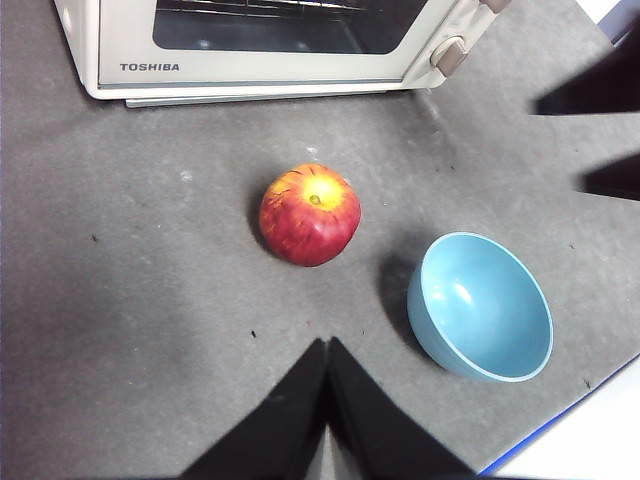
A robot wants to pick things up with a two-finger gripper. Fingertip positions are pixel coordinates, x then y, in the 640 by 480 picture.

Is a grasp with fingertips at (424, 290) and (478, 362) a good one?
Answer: No

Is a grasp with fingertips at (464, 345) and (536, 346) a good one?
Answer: No

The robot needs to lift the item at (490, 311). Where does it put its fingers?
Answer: [[394, 238], [431, 296]]

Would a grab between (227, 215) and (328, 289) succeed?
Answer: No

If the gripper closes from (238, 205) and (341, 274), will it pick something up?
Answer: No

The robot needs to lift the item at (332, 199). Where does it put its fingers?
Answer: [[258, 183], [354, 253]]

